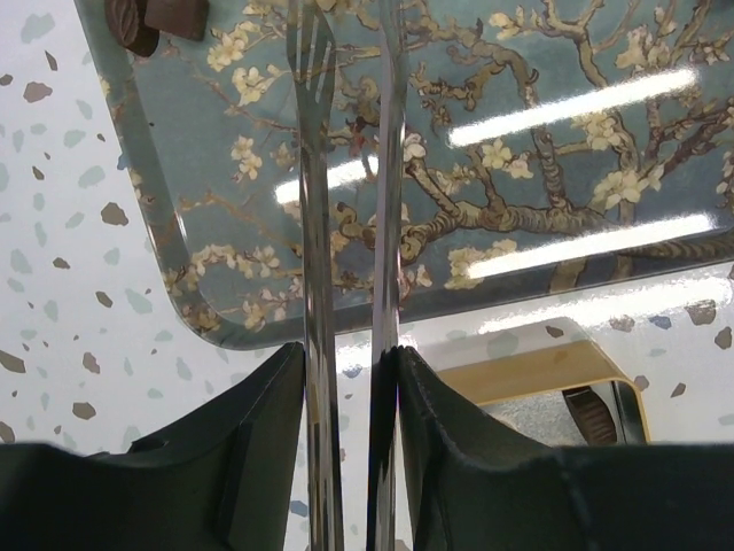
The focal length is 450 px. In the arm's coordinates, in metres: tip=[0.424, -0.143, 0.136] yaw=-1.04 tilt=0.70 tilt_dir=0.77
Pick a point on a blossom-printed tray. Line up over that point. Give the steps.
Blossom-printed tray: at (569, 165)
Going straight down, the gripper lands at: (396, 289)
Gap right in the image ≈ 0.089 m
Gap up in the image ≈ 0.068 m
Image right, in the arm's axes = (cos(yaw), sin(yaw)) = (cos(-1.04), sin(-1.04)) = (0.506, -0.862)
Image up, in the arm's axes = (-sin(yaw), cos(yaw)) = (0.862, 0.506)
Move = gap right × image right + gap up × image up = 0.089 × (0.506, -0.862) + 0.068 × (0.862, 0.506) = (0.104, -0.042) m
Target = tip + move = (0.424, -0.143) + (0.104, -0.042) = (0.528, -0.185) m
Distance to move = √(0.104² + (-0.042)²) = 0.112 m
Already lined up (within 0.02 m)? 0.112 ≥ 0.02, so no
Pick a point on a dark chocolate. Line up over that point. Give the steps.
Dark chocolate: at (185, 22)
Going straight down, the gripper lands at: (396, 289)
Gap right in the image ≈ -0.112 m
Gap up in the image ≈ 0.143 m
Image right, in the arm's axes = (cos(yaw), sin(yaw)) = (cos(-1.04), sin(-1.04)) = (0.506, -0.862)
Image up, in the arm's axes = (-sin(yaw), cos(yaw)) = (0.862, 0.506)
Move = gap right × image right + gap up × image up = -0.112 × (0.506, -0.862) + 0.143 × (0.862, 0.506) = (0.067, 0.169) m
Target = tip + move = (0.424, -0.143) + (0.067, 0.169) = (0.491, 0.026) m
Distance to move = √(0.067² + 0.169²) = 0.182 m
Already lined up (within 0.02 m)? 0.182 ≥ 0.02, so no
